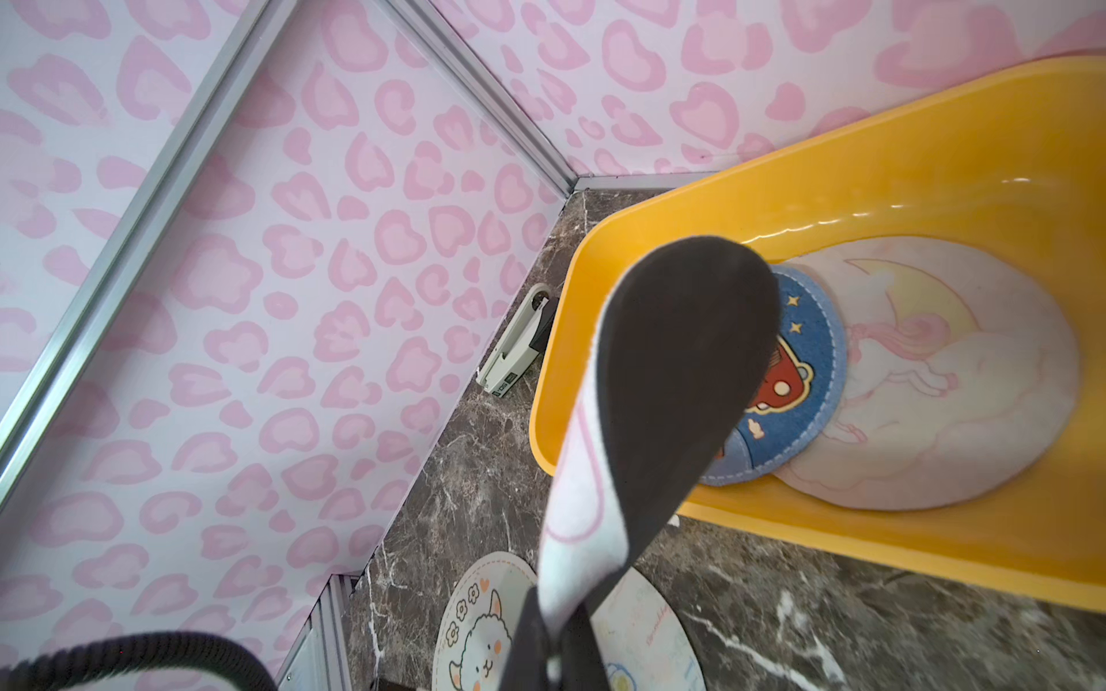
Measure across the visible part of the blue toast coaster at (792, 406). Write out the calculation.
True size ~ 13.6 cm
Edge pixels: (757, 477), (821, 288)
Size in the image = sqrt((821 - 757)**2 + (477 - 288)**2) = 200 px
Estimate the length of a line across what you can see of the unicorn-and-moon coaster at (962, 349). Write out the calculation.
True size ~ 16.2 cm
Edge pixels: (922, 508), (937, 240)
Size in the image = sqrt((937 - 922)**2 + (508 - 240)**2) = 268 px
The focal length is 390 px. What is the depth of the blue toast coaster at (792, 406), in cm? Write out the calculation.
Depth = focal length * true size / size in the image = 390 * 13.6 / 200 = 26.5 cm
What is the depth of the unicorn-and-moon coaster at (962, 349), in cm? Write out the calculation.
Depth = focal length * true size / size in the image = 390 * 16.2 / 268 = 23.6 cm
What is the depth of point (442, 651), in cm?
41.4
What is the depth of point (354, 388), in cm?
57.7
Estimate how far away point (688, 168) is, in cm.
46.5
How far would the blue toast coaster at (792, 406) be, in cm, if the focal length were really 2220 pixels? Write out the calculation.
Depth = focal length * true size / size in the image = 2220 * 13.6 / 200 = 151.0 cm
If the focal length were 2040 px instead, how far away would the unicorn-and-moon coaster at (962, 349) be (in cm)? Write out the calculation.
Depth = focal length * true size / size in the image = 2040 * 16.2 / 268 = 123.3 cm
